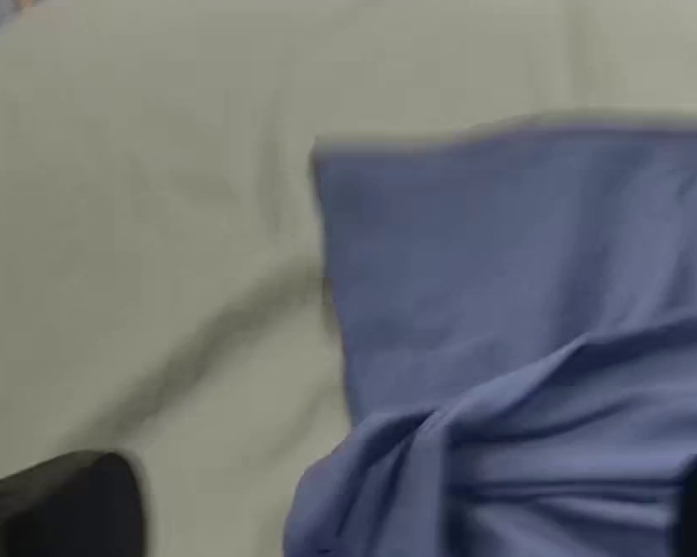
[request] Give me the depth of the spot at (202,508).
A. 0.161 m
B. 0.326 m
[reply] A
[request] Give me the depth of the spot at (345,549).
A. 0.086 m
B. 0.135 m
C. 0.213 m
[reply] B
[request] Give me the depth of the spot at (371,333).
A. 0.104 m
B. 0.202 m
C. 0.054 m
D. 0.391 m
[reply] B
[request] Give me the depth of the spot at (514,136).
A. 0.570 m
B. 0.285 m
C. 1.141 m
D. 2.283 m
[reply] B
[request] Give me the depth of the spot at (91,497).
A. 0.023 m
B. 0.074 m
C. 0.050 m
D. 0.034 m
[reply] B
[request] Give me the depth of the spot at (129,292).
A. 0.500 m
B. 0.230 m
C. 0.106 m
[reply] B
